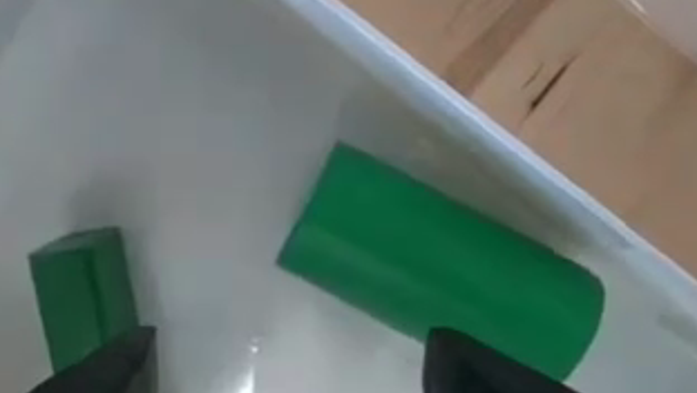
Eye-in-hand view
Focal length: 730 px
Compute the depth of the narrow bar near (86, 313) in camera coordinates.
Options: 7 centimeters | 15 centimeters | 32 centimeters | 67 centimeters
15 centimeters
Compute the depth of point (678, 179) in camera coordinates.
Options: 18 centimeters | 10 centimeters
18 centimeters
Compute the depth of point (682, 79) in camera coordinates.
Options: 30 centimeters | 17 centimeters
17 centimeters
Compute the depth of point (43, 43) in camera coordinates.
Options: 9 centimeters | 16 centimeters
16 centimeters
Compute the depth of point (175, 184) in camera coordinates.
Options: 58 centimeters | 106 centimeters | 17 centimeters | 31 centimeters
17 centimeters
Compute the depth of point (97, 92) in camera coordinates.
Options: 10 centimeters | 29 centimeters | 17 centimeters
17 centimeters
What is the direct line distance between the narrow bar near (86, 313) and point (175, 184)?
4 centimeters
